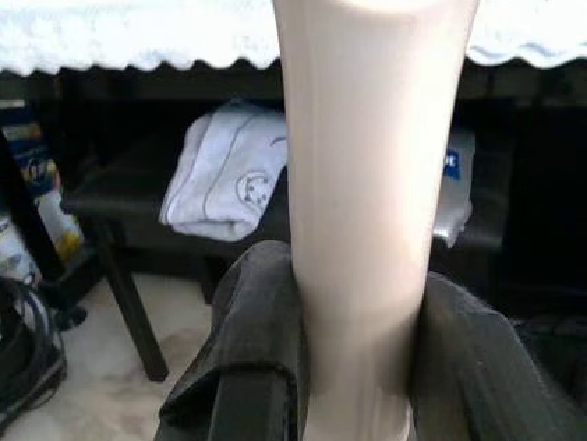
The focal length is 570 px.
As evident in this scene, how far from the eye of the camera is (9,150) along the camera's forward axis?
121.0cm

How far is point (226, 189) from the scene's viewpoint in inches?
31.07

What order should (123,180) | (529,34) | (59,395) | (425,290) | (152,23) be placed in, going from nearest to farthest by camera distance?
(425,290), (529,34), (152,23), (123,180), (59,395)

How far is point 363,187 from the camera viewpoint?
7.2cm

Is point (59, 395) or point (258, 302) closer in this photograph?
point (258, 302)

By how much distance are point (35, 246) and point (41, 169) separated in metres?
0.177

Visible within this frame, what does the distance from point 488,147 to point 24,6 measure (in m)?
0.689

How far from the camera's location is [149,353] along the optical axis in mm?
1120

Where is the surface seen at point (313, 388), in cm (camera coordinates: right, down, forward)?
(0.3, 2.8, 9.4)

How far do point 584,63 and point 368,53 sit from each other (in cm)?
63.7

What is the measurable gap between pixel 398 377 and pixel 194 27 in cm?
72.8

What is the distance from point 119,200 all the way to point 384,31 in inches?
34.67

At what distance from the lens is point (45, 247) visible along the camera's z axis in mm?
1319

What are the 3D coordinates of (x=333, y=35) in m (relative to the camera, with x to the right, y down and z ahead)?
(0.004, -0.020, 0.064)

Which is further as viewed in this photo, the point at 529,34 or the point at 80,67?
the point at 80,67

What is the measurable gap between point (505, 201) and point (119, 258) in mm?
653

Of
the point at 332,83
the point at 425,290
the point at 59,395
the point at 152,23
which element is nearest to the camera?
the point at 332,83

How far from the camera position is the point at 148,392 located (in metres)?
1.138

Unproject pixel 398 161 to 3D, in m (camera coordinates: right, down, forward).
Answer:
(0.013, -0.007, 0.071)

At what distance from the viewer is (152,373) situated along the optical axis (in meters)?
1.146

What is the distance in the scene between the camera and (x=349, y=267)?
0.260 feet

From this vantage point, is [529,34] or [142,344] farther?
[142,344]

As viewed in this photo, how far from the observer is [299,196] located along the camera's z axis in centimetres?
8.0
